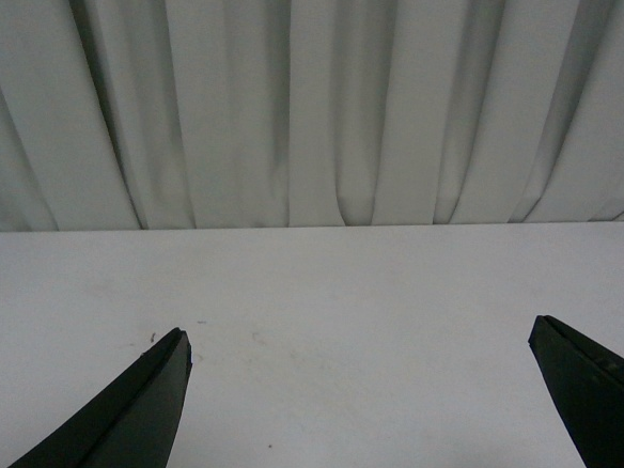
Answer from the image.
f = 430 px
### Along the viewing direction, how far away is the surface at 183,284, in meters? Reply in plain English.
It's roughly 0.543 m from the lens.

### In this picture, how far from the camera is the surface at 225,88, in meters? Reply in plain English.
Roughly 0.477 m.

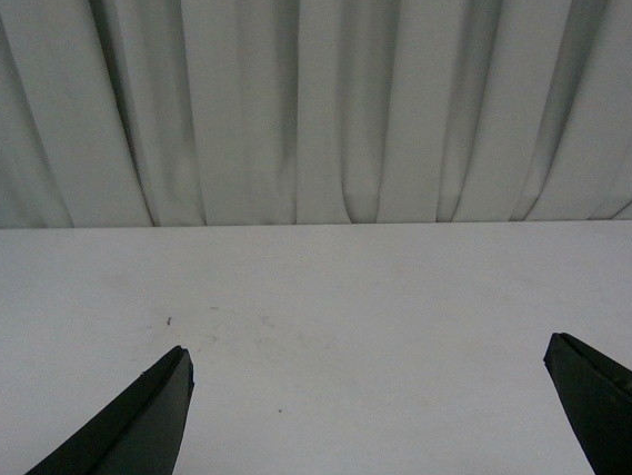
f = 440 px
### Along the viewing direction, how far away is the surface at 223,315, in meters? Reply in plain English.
It's roughly 0.517 m from the lens.

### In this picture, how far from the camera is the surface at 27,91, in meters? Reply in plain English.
Roughly 0.532 m.

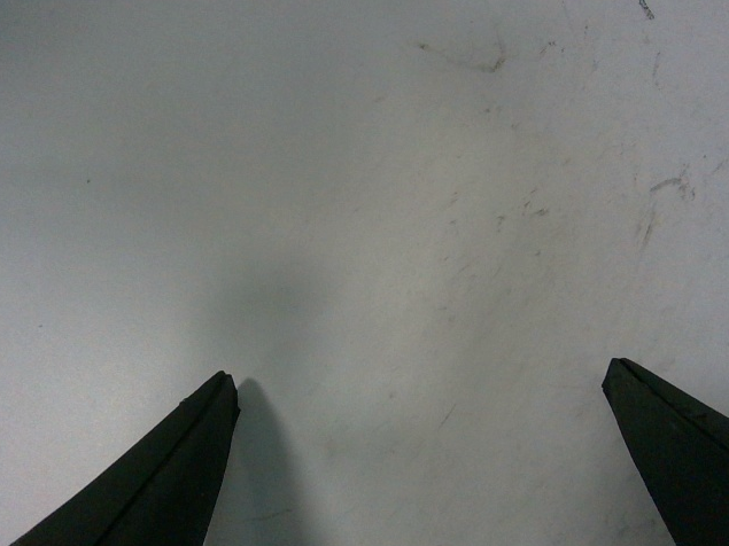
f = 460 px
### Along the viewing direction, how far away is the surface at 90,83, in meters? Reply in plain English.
It's roughly 0.128 m from the lens.

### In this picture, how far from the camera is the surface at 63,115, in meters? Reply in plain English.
Roughly 0.124 m.

